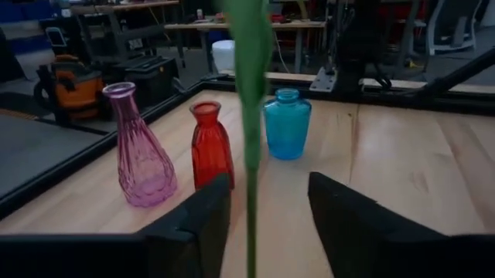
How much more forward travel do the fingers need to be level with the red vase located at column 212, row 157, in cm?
In the pointing direction, the distance still to close between the jaws and the red vase located at column 212, row 157 is 18.6 cm.

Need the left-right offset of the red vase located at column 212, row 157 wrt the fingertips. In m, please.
The lateral move that lines the hand up with the red vase located at column 212, row 157 is 0.056 m to the left.

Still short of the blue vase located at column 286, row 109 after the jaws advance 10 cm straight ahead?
yes

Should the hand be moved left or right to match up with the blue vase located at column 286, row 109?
Relative to the end effector, the blue vase located at column 286, row 109 falls on the right.

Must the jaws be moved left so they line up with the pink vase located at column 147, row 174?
yes

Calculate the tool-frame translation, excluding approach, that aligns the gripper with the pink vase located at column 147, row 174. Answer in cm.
The in-plane displacement from the gripper axis to the pink vase located at column 147, row 174 amounts to 13.3 cm to the left and 8.4 cm down.

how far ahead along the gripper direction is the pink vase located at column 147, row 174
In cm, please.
Ignoring sideways offset, the pink vase located at column 147, row 174 is ahead of the fingertips along the gripper's pointing direction by 17.2 cm.

